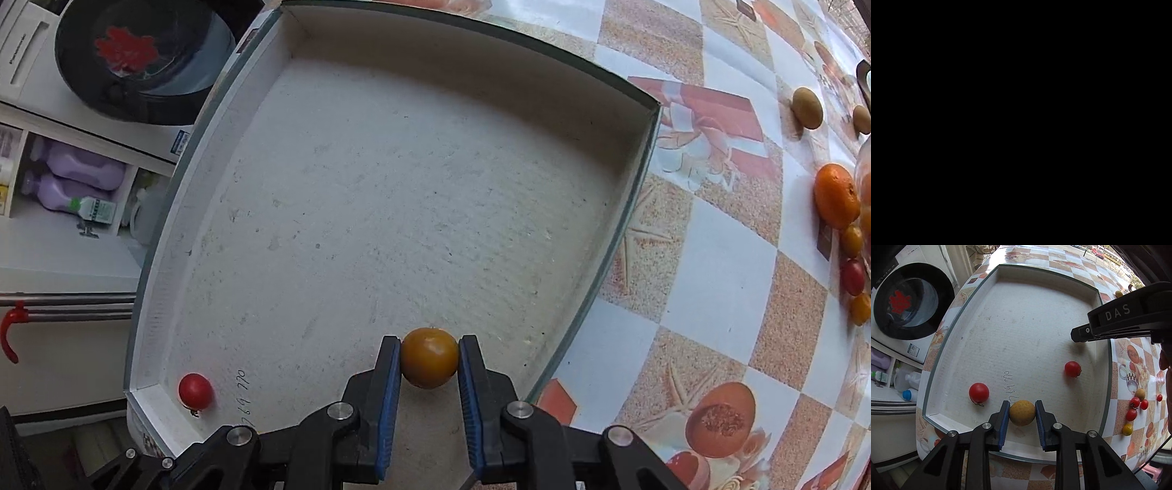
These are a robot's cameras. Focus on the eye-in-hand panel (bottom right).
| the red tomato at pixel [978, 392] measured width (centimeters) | 2 |
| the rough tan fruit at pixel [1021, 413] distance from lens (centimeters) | 10 |
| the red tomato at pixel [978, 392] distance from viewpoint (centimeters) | 12 |
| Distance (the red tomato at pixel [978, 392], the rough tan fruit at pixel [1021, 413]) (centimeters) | 5 |
